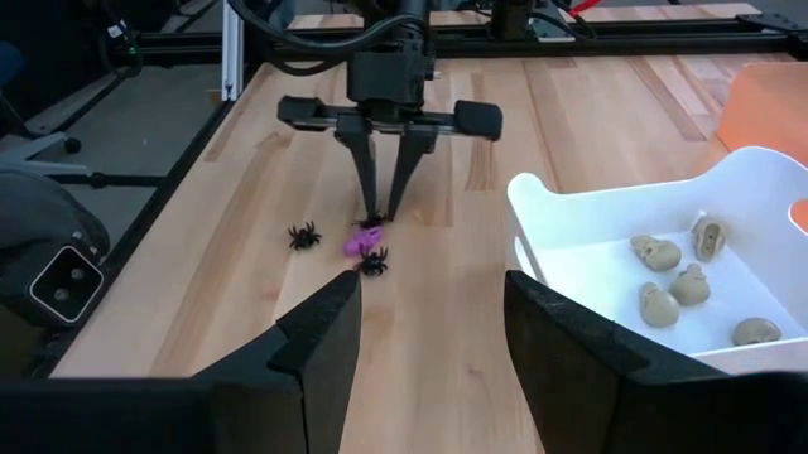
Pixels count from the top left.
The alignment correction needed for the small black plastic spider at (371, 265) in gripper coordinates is 3.5 centimetres left and 8.8 centimetres down.
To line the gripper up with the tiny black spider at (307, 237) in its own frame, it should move 9.1 centimetres left and 7.7 centimetres down.
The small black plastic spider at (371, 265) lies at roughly 32.4 centimetres from the camera.
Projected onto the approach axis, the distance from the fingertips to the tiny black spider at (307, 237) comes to 22.6 centimetres.
